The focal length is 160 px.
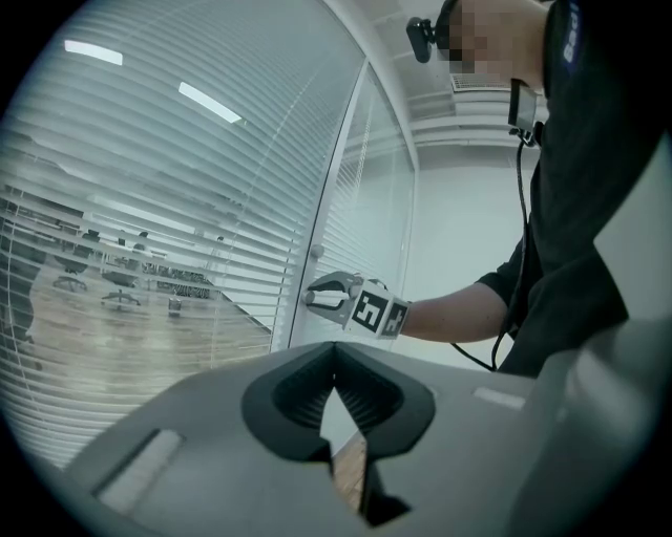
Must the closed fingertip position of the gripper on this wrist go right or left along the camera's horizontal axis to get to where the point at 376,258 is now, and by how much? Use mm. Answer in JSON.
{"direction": "right", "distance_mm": 166}

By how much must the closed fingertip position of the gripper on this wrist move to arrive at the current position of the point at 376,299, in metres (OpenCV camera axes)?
(0.050, -0.006, 0.116)

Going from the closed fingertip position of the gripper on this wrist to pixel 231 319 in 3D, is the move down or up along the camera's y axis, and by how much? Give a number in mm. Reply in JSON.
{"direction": "down", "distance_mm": 42}

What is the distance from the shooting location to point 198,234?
19.3 centimetres

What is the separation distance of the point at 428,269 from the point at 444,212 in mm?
495

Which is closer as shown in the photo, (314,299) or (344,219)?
(314,299)

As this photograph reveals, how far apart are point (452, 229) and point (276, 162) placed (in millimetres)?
1252

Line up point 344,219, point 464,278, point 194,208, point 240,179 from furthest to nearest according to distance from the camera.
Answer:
point 464,278
point 344,219
point 240,179
point 194,208

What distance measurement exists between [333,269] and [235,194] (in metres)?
0.312

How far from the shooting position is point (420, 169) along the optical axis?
127.8 centimetres

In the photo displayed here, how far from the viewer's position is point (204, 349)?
0.210 m

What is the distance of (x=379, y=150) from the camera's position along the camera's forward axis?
617mm

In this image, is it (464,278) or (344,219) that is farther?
(464,278)

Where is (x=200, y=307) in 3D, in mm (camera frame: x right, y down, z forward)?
(-220, 66, 205)

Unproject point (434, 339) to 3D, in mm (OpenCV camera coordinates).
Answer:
(189, 140, 263)

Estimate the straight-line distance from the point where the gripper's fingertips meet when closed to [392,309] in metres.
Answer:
0.122

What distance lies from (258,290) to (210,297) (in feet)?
0.297

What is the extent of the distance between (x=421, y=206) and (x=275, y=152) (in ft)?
4.187

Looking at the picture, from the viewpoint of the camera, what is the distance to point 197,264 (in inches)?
7.81

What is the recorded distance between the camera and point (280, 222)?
12.06 inches

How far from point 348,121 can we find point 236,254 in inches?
20.72

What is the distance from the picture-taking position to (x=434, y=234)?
1.086 metres

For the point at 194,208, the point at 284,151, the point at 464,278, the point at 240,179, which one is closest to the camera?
the point at 194,208

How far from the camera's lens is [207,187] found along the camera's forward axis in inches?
7.36

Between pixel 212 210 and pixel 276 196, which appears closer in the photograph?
pixel 212 210

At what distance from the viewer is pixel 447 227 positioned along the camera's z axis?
3.440 feet

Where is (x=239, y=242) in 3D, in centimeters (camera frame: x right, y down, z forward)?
(-16.8, -4.2, 24.9)
